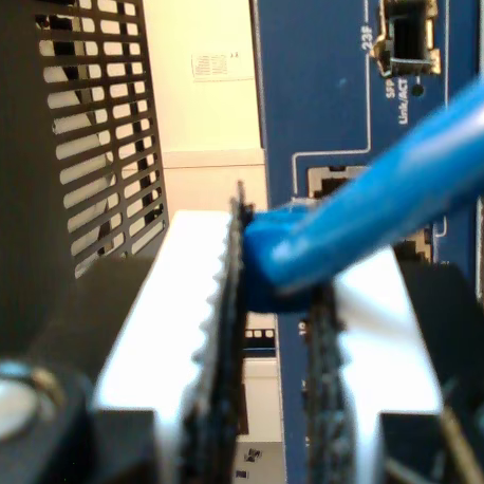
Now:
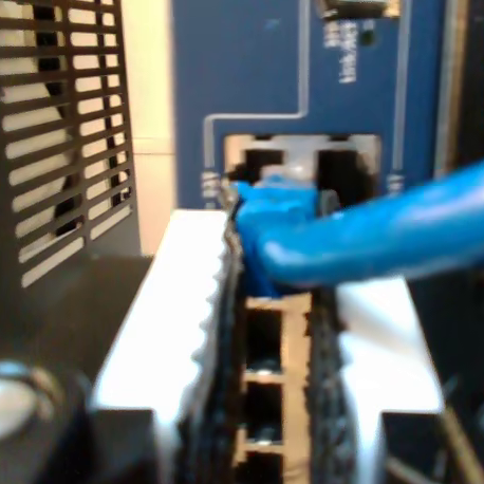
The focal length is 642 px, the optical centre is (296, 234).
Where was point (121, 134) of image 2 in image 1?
[151, 155]
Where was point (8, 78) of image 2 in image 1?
[59, 111]
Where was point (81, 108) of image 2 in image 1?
[118, 133]
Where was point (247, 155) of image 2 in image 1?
[322, 183]
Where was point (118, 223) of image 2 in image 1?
[153, 238]
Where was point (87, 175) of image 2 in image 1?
[126, 195]
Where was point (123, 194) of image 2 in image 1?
[155, 211]
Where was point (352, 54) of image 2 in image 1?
[404, 103]
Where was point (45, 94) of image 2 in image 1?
[87, 123]
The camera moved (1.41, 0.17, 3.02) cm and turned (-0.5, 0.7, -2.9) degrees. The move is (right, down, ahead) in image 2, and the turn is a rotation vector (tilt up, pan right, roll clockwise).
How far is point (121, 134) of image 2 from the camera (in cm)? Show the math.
Match in image 1: (151, 155)
Lens distortion: small
Corrected for the turn = (151, 155) rotated by (0.5, -0.7, 2.9) degrees = (147, 142)
Parallax in x = 147 - 121 = 26 px
Pixels from centre = 147 - 296 = -149 px
Depth = (focal length × move right - pixels from centre × move ahead) / parallax = (642 × 1.41 - (-149) × 3.02) / 26 = (905.22 - (-449.98)) / 26 = 1355.2 / 26 = 52.1 cm
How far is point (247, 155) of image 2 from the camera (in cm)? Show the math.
Match in image 1: (322, 183)
Lens distortion: small
Corrected for the turn = (322, 183) rotated by (0.5, -0.7, 2.9) degrees = (317, 179)
Parallax in x = 317 - 247 = 70 px
Pixels from centre = 317 - 296 = 21 px
Depth = (focal length × move right - pixels from centre × move ahead) / parallax = (642 × 1.41 - 21 × 3.02) / 70 = (905.22 - 63.42) / 70 = 841.8 / 70 = 12.0 cm
